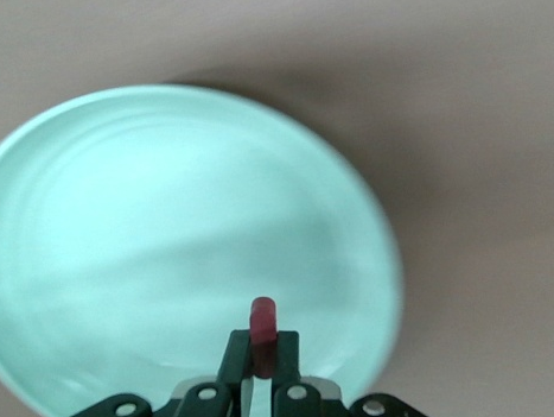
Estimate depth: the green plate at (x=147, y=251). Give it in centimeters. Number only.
21.9
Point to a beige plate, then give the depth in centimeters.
not in frame
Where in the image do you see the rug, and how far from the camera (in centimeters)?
no rug in this image
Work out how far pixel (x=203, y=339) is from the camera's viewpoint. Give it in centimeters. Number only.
23.7
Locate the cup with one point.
not visible
